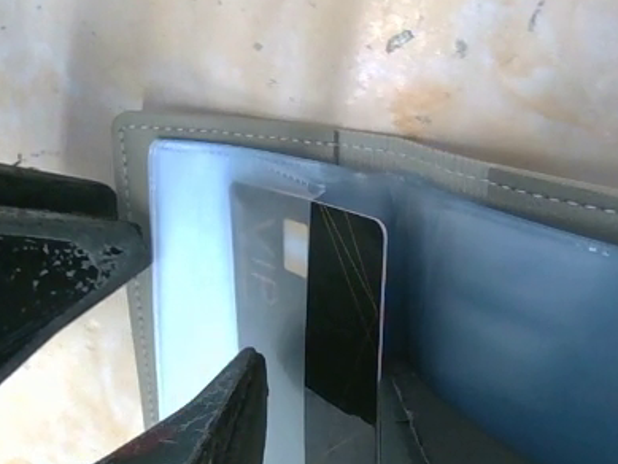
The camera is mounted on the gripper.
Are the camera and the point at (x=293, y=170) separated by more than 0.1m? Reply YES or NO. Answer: YES
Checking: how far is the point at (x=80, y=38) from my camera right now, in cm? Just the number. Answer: 18.8
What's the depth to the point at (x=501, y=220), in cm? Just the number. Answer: 11.5
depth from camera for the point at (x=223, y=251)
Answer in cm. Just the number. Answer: 15.8
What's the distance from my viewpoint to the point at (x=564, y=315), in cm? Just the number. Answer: 10.9
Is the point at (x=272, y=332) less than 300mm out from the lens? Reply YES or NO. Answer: YES
